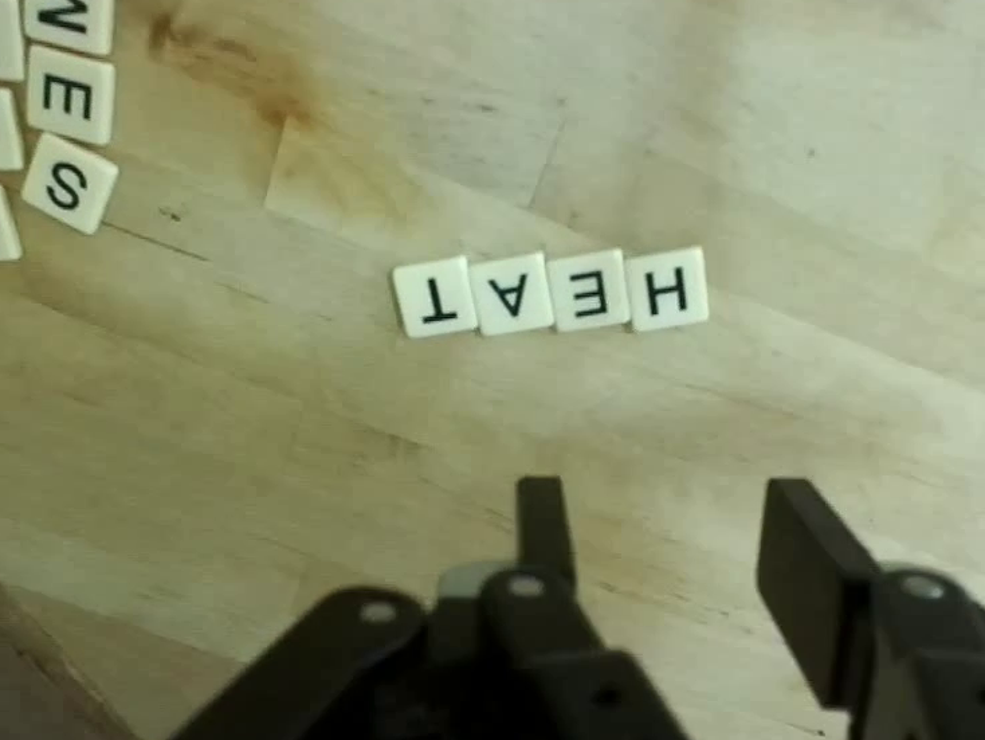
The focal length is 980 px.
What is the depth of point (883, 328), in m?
0.246
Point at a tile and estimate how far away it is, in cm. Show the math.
Location: (69, 105)
Edges: (28, 85), (115, 106)
Size in the image = √((115 − 28)² + (106 − 85)²) = 89 px
Physical size ≈ 2.0 cm
Depth = focal length × physical size / size in the image = 980 × 2.0 / 89 = 22.0 cm
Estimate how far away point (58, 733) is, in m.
0.321
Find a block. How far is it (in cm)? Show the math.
Location: (74, 176)
Edges: (54, 216), (84, 149)
Size in the image = √((84 − 54)² + (216 − 149)²) = 73 px
Physical size ≈ 1.8 cm
Depth = focal length × physical size / size in the image = 980 × 1.8 / 73 = 24.2 cm
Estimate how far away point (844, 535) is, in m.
0.145
